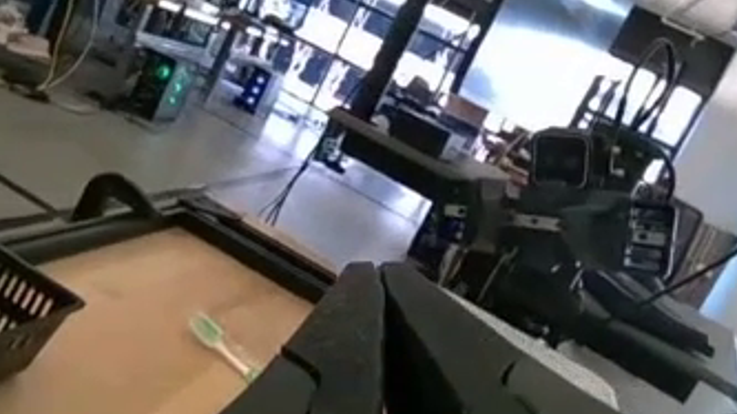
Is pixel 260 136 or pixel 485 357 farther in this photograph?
pixel 260 136

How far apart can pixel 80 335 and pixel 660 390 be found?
871 mm

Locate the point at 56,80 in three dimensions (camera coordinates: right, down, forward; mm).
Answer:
(-1987, -800, 4356)

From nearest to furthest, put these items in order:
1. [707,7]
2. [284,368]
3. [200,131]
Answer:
[284,368] → [707,7] → [200,131]

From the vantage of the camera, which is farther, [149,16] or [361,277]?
[149,16]

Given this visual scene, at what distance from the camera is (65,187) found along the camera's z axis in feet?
10.093

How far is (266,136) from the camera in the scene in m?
5.116

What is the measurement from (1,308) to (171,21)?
15.807 feet

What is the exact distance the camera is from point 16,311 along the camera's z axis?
1.369ft

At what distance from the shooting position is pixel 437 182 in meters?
1.204

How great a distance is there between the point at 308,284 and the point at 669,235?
361 millimetres

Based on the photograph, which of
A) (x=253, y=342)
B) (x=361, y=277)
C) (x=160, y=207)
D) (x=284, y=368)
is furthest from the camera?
(x=160, y=207)

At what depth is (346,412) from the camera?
64 millimetres

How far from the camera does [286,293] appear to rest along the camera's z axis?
0.753 metres

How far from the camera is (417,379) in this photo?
3.27 inches

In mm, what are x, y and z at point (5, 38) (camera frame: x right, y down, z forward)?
(-2271, -1048, 4233)

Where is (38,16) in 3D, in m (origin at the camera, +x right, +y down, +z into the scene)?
(-2.127, -1.223, 4.375)

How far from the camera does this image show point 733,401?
1.030 meters

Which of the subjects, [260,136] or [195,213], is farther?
[260,136]

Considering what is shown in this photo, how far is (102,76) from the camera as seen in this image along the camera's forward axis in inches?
182.54

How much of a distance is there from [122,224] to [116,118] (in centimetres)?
422.0

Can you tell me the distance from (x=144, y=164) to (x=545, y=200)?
3.613m

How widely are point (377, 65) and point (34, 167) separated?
7.661 feet
